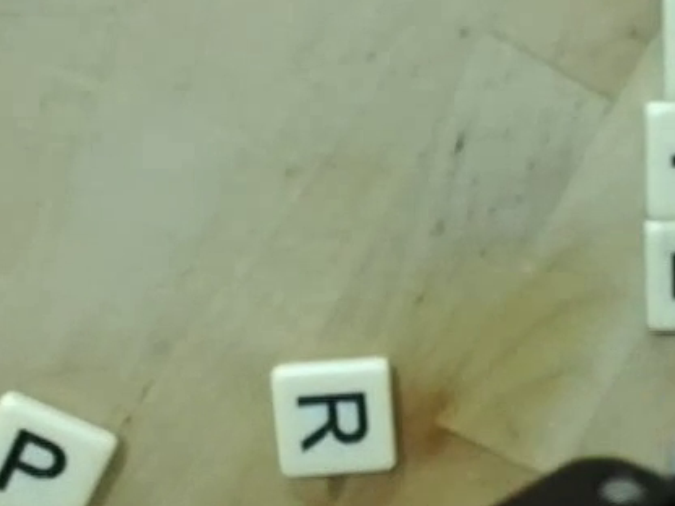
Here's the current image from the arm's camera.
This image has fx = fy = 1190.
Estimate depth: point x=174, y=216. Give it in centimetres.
approx. 19.3 centimetres
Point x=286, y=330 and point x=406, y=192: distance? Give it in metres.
approx. 0.030 metres
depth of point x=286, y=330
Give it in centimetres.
approx. 19.6 centimetres
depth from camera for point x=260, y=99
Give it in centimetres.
approx. 18.8 centimetres
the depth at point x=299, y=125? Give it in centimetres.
approx. 18.9 centimetres
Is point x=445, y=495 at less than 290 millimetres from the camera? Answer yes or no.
yes
